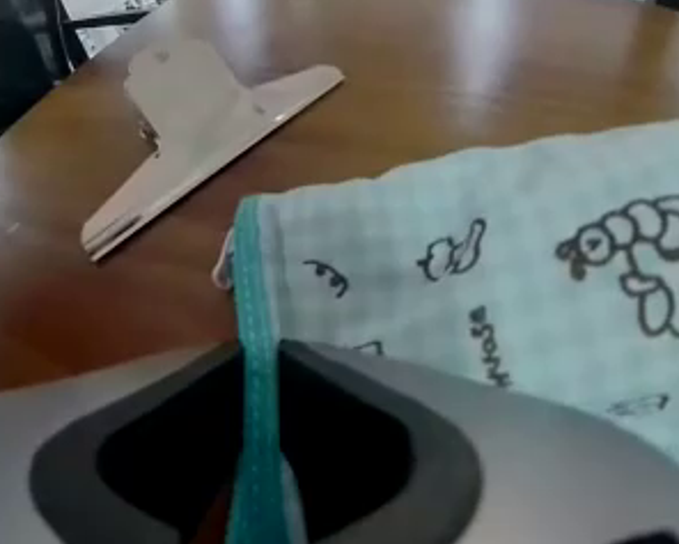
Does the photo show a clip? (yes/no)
yes

